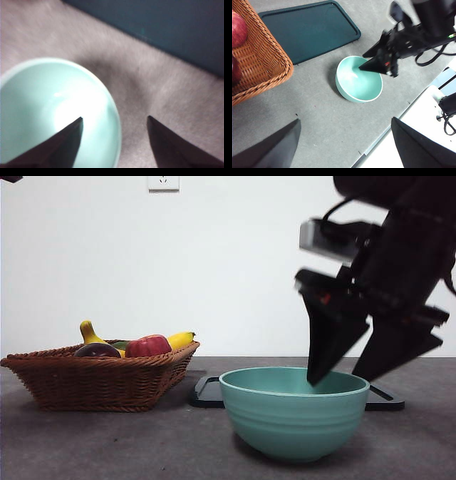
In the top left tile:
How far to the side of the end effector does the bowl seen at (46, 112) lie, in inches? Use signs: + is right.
-3.0
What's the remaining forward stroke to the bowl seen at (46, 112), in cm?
4.7
